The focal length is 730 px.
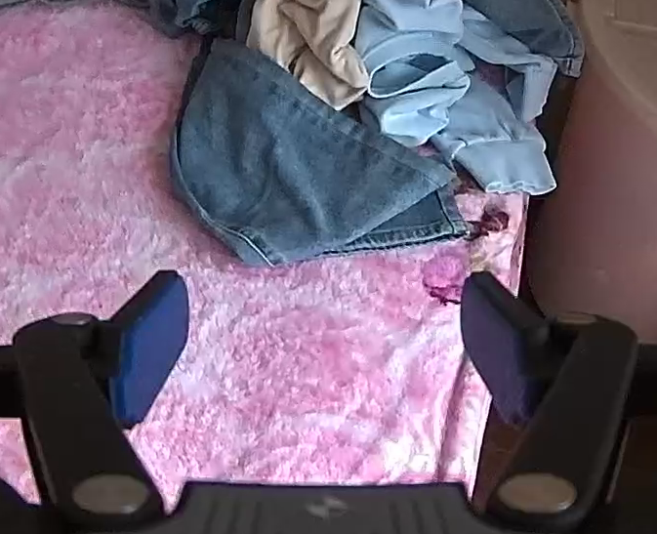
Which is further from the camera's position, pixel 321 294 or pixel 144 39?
pixel 144 39

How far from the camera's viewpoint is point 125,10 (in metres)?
0.814

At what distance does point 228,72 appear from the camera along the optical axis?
2.293 feet

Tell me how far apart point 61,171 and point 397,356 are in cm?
35.9

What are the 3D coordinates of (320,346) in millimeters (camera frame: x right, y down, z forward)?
(-6, 63, 586)

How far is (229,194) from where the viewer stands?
65.5 cm

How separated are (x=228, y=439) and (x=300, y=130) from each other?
290 millimetres

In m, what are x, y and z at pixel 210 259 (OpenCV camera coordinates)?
(-0.100, -0.006, 0.626)

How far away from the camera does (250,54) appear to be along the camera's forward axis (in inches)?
27.21

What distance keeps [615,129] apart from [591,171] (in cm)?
9.1

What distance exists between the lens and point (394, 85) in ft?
2.204

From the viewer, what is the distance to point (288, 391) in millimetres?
562

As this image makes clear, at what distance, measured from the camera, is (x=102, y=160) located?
0.685m

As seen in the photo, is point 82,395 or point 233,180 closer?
point 82,395

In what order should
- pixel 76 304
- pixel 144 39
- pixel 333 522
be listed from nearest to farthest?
pixel 333 522, pixel 76 304, pixel 144 39

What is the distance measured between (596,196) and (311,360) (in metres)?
0.521

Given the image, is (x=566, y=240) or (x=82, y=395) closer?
(x=82, y=395)

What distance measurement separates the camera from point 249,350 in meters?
0.579

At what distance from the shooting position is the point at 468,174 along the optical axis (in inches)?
27.69

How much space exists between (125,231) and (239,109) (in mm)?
159

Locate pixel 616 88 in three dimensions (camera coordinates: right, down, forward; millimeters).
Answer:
(342, -201, 807)

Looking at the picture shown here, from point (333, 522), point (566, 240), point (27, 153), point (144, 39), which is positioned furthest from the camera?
point (566, 240)

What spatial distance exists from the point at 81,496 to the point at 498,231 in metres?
0.628
